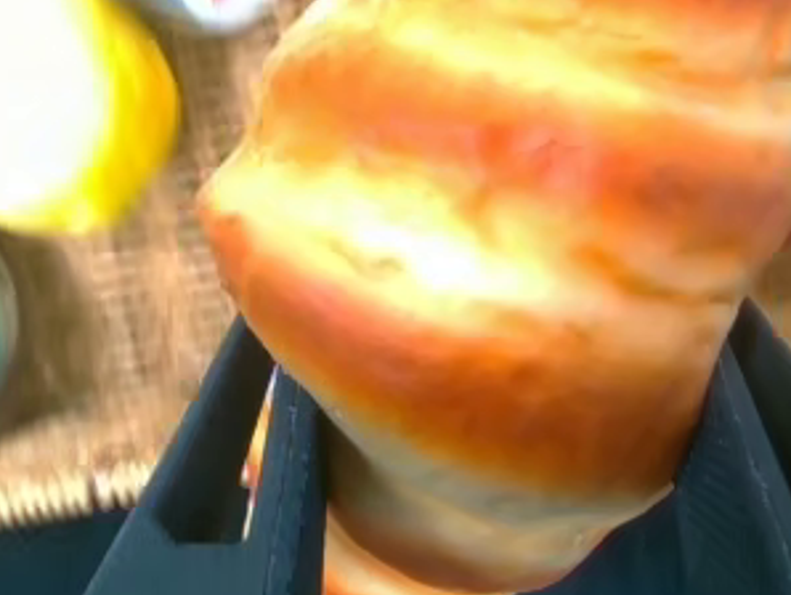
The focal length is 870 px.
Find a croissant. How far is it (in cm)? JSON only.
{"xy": [513, 189], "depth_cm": 8.0}
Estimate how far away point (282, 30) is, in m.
0.238
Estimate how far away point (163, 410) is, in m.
0.228
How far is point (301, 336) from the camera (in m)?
0.086
